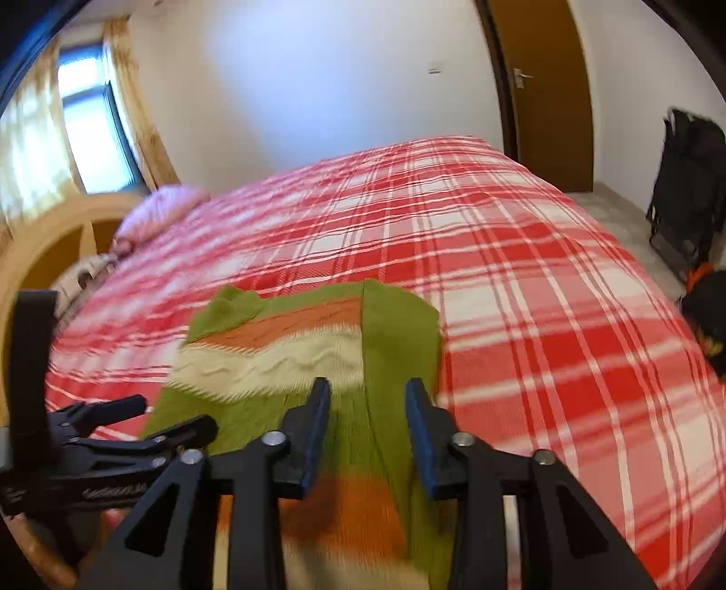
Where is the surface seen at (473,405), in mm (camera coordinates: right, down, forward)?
(63, 54, 148)

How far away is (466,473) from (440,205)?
0.373 m

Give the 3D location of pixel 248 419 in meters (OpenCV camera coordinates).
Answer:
(-0.063, 0.057, 0.133)

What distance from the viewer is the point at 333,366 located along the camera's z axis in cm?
14.5

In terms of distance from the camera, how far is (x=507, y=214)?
0.305 meters

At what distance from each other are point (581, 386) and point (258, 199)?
86.1cm

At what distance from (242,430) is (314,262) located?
23.4 centimetres

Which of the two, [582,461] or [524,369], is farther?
[524,369]

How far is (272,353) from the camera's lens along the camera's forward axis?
0.547 feet

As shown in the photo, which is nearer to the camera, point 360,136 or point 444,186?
point 444,186

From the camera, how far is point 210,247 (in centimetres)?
51.3

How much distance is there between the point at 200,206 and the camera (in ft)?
3.785

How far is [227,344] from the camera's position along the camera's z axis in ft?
0.618

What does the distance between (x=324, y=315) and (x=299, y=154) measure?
80.96 inches

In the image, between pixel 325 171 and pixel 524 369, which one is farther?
pixel 325 171

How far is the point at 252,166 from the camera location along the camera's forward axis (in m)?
1.854

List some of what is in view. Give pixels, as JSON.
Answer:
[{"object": "green sleeve", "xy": [399, 327]}, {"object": "wooden headboard", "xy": [54, 240]}]

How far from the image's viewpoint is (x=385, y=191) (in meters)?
0.478
